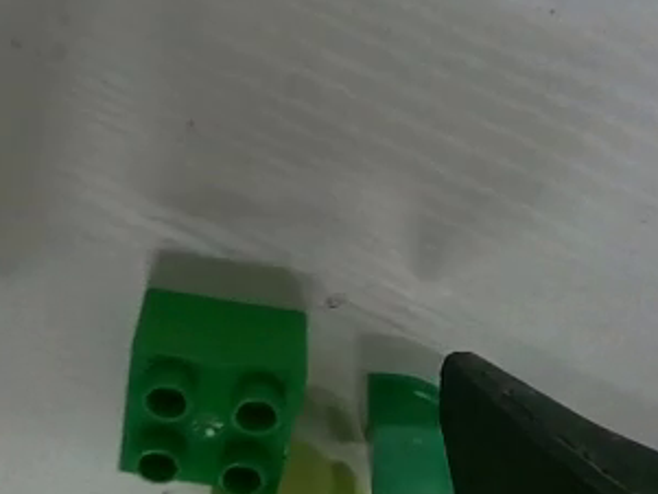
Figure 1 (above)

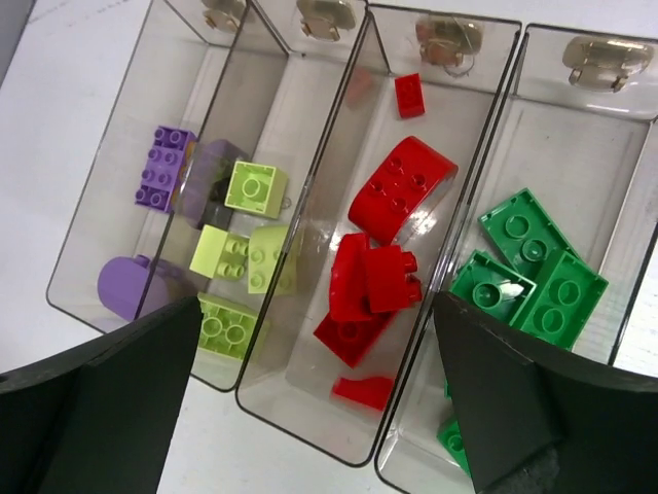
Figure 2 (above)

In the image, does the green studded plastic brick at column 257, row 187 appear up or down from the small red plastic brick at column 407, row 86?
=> down
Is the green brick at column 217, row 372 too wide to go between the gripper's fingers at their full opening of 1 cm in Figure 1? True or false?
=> true
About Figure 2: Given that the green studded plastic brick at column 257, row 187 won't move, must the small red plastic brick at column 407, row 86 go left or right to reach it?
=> left
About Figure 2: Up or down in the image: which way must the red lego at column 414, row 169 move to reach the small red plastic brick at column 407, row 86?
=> up
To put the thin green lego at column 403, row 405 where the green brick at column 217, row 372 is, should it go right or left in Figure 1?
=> left
